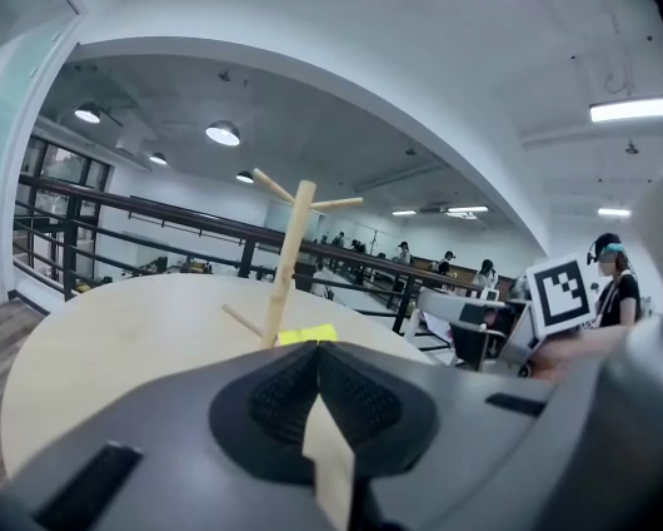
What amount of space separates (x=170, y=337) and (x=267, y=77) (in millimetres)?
3428

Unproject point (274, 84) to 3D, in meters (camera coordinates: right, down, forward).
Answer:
(-0.856, -2.800, 2.096)

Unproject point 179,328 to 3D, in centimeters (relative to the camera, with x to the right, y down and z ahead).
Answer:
(-34.6, 15.4, 35.3)

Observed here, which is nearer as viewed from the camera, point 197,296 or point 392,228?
point 197,296

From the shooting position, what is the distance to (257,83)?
2.058 metres

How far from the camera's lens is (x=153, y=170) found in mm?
3897

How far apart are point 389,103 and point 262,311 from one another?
160.3 cm

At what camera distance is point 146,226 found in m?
4.301

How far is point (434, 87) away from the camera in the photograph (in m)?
1.228

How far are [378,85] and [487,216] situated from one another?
5694 mm

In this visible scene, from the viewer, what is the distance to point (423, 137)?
1.383 meters

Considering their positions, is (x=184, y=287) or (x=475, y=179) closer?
(x=184, y=287)

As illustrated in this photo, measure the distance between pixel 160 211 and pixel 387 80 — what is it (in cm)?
184.6

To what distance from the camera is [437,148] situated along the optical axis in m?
1.479

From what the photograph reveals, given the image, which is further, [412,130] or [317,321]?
[412,130]

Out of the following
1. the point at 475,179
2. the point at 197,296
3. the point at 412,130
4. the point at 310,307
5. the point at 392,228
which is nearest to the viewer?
the point at 197,296

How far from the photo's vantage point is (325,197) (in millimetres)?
6041

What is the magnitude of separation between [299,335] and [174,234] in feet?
21.952

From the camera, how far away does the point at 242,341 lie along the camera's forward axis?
41.0 centimetres

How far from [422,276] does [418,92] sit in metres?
1.619

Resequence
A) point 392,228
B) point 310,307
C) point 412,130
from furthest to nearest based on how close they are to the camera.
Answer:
1. point 392,228
2. point 412,130
3. point 310,307

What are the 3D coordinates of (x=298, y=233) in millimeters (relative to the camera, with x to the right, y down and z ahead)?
(-43, -41, 237)

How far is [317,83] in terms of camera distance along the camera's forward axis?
1.017 meters
